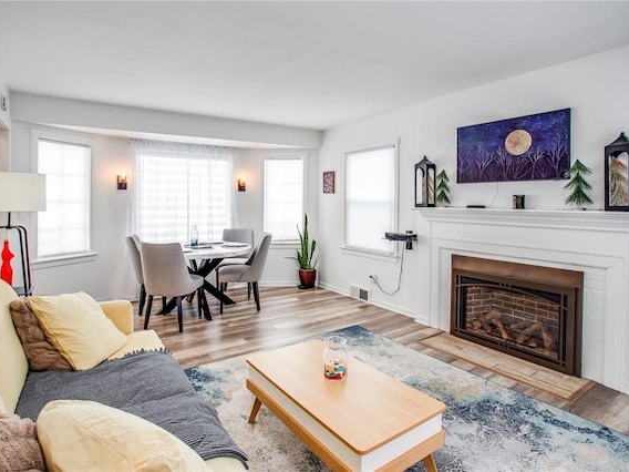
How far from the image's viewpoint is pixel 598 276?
10.1ft

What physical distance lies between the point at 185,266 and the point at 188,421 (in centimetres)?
269

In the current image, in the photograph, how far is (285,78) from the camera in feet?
11.9

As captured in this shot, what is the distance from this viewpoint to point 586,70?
3152 mm

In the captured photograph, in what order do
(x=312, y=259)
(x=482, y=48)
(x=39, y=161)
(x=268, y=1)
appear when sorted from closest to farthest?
(x=268, y=1)
(x=482, y=48)
(x=39, y=161)
(x=312, y=259)

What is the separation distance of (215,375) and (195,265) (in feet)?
7.16

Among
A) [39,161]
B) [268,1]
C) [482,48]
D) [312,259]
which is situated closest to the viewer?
[268,1]

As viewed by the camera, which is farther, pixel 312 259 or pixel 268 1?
pixel 312 259

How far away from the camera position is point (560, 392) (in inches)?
114

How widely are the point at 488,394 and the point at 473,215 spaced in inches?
68.1

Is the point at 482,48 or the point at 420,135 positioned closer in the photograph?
the point at 482,48

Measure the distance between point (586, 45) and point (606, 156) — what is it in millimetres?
831

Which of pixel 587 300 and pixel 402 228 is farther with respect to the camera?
pixel 402 228

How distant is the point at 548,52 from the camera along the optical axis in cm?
307

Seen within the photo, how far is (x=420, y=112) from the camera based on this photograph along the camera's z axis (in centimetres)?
454

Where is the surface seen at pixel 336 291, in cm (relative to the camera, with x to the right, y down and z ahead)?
(33, 86, 599)

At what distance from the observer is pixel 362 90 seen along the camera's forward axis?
13.3 feet

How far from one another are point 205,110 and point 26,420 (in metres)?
4.39

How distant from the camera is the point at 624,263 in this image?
2920mm

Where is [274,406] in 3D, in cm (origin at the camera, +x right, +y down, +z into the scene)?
(-22, 93, 214)

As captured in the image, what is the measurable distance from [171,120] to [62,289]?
2500 millimetres

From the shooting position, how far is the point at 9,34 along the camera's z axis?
2.70 meters

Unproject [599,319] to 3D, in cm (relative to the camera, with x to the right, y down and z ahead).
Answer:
(219, 64, 307)
